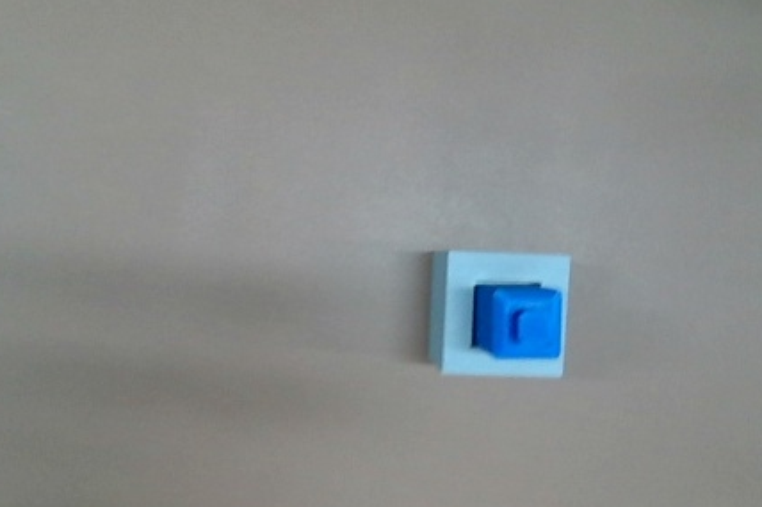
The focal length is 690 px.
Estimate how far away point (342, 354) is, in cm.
58.4
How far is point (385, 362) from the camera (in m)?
0.59
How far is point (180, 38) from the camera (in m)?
0.56
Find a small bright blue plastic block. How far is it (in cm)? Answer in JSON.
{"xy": [518, 321], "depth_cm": 47.4}
